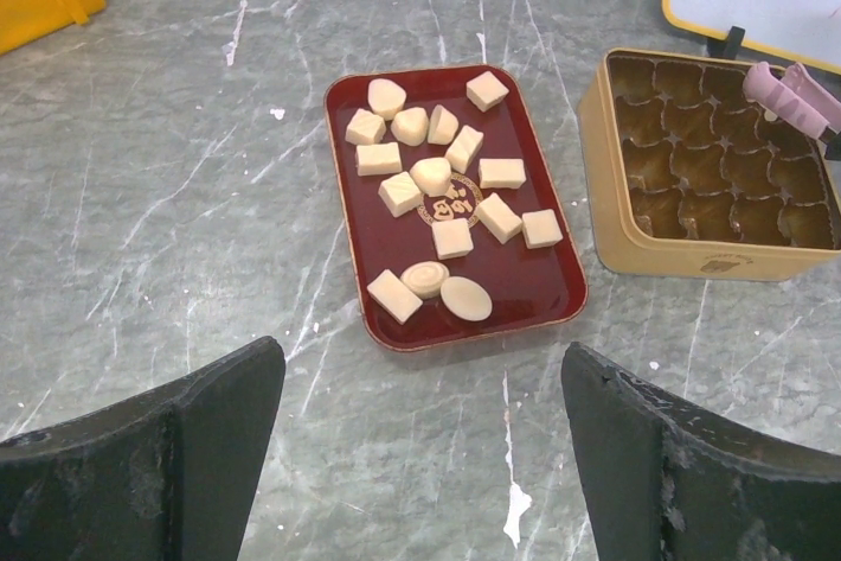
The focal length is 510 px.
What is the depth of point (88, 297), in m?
0.35
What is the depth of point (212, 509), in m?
0.10
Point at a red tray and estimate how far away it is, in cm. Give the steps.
Location: (532, 281)
Endpoints: (346, 220), (549, 181)
Size in the image = √((549 - 346)² + (220 - 181)²) = 207 px
Physical size ≈ 16.7 cm
Distance = focal length · physical size / size in the image = 510 · 16.7 / 207 = 41.1 cm
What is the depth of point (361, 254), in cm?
38.6
